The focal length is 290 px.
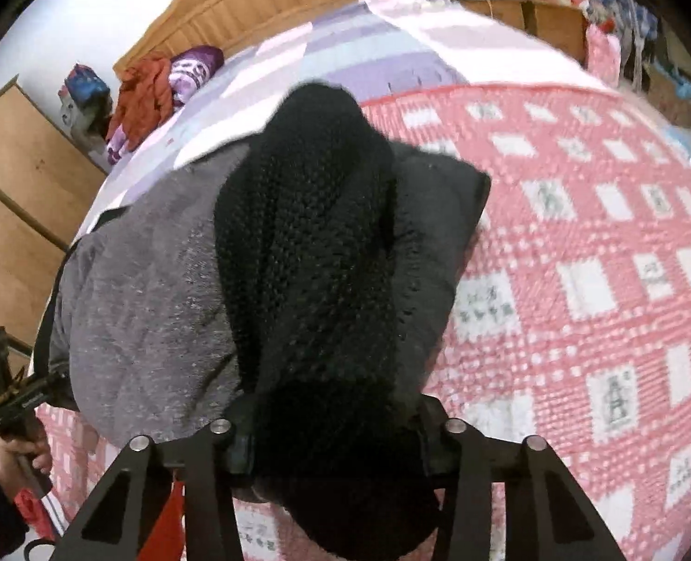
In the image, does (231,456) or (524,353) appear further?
(524,353)

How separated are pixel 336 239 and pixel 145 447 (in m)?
0.09

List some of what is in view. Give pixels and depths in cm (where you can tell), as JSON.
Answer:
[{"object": "smooth dark grey panel", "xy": [436, 226], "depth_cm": 13.9}, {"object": "pink checked sheet", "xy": [581, 264], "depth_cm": 15.0}, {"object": "wooden headboard", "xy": [237, 9]}, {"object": "black knit band", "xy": [303, 244]}]

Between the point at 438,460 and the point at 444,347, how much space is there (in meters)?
0.10

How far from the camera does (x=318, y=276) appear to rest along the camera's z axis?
9.4 cm

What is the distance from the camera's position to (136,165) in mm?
841

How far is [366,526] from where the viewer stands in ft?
0.22

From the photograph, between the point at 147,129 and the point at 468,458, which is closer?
the point at 468,458

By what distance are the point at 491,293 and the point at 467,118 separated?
227mm

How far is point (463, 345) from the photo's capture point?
0.16 m

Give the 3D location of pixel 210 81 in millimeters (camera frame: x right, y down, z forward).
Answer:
(-711, -1079, 1127)

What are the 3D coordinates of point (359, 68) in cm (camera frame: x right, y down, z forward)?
(2.9, -42.5, 45.6)

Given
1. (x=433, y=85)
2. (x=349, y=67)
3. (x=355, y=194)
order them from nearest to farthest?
1. (x=355, y=194)
2. (x=433, y=85)
3. (x=349, y=67)

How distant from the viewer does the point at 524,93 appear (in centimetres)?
27.6

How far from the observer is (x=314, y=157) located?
0.12 meters

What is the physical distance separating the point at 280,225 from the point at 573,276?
0.18 meters

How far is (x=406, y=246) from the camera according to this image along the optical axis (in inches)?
5.19

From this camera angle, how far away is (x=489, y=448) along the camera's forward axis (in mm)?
67
